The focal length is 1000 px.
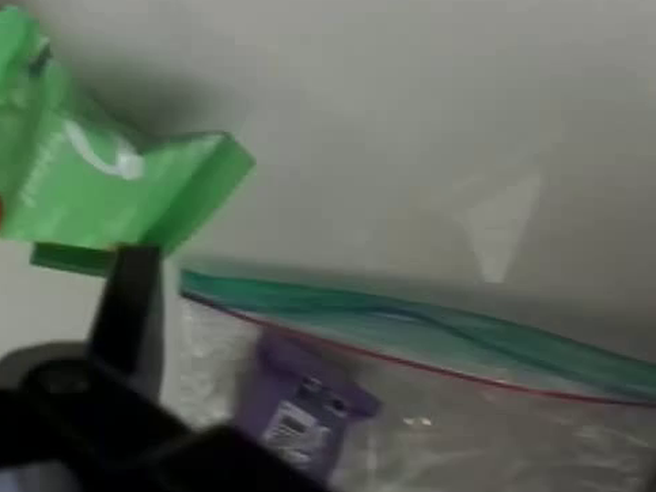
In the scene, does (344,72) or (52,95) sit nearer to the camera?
(52,95)

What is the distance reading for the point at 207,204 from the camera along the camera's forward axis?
0.312 meters

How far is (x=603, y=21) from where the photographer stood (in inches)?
12.31

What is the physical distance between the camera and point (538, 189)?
34.1 cm

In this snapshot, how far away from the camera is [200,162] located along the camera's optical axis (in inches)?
12.12

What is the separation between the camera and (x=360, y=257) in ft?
1.151

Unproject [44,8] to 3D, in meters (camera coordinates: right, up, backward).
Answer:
(-0.090, 0.075, -0.305)

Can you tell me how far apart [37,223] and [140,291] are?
0.173m

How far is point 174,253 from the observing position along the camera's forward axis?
1.142 feet

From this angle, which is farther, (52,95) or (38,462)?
(52,95)

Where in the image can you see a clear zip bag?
(492,432)

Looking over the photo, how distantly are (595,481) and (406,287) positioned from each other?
0.103 m

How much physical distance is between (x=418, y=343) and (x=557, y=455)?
68 millimetres

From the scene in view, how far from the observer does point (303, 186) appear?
33.8 cm

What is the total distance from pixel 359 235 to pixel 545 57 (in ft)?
0.280

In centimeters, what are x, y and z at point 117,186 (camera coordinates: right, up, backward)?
(-6.4, 1.8, -29.7)

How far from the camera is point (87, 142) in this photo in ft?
0.936

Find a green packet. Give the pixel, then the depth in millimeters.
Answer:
(59, 154), 286 millimeters

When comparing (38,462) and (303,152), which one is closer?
(38,462)
